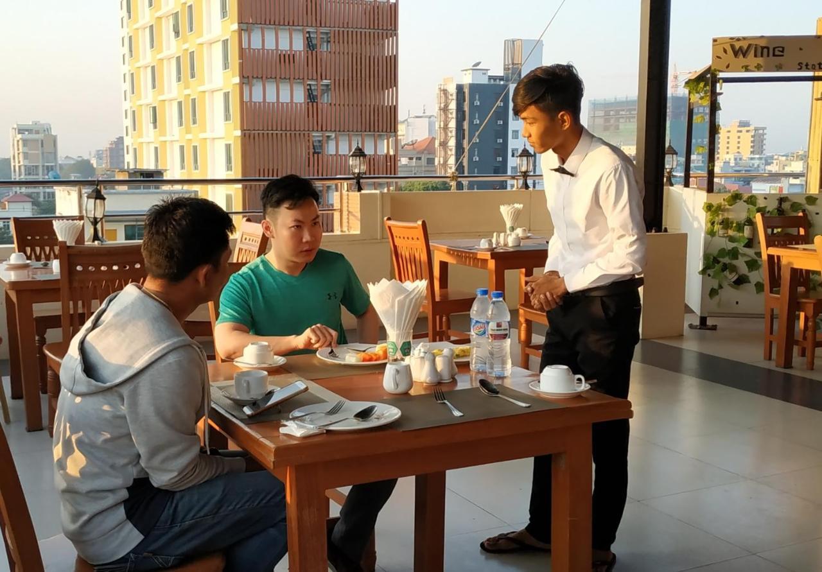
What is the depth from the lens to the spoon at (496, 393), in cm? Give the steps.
Opposite edges: (479, 379), (529, 407)
Actual size parallel to the image plane ≈ 12.7 cm
Size in the image = √((529 - 479)² + (407 - 379)²) = 57 px
Focal length ≈ 860 px
Distance = focal length × actual size / size in the image = 860 × 12.7 / 57 = 191.6 cm
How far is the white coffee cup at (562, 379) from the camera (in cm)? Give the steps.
Opposite edges: (539, 380), (584, 380)
Actual size parallel to the image plane ≈ 10.0 cm
Size in the image = 584 - 539 = 45 px
Distance = focal length × actual size / size in the image = 860 × 10.0 / 45 = 191.1 cm
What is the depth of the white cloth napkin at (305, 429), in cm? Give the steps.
Opposite edges: (281, 422), (324, 433)
Actual size parallel to the image plane ≈ 8.2 cm
Size in the image = √((324 - 281)² + (433 - 422)²) = 44 px
Distance = focal length × actual size / size in the image = 860 × 8.2 / 44 = 160.3 cm
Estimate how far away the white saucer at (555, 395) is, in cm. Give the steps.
Opposite edges: (528, 386), (589, 389)
Actual size parallel to the image plane ≈ 13.2 cm
Size in the image = √((589 - 528)² + (389 - 386)²) = 61 px
Distance = focal length × actual size / size in the image = 860 × 13.2 / 61 = 186.1 cm
